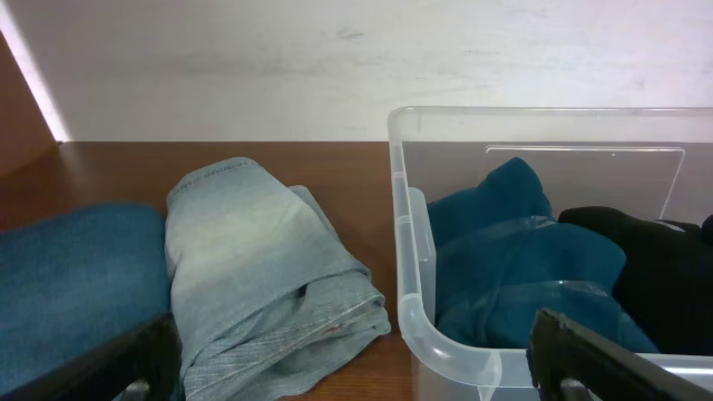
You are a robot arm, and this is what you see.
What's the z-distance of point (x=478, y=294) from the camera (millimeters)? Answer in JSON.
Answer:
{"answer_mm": 252}
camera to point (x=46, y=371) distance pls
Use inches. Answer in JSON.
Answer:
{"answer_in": 7.9}
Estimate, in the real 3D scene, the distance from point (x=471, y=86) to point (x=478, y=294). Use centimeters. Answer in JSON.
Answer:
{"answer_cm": 41.4}
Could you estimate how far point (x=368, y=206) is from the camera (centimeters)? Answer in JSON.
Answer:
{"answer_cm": 45.7}
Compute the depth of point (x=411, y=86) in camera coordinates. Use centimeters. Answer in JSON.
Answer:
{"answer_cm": 57.3}
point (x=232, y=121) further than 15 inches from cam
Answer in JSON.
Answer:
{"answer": true}
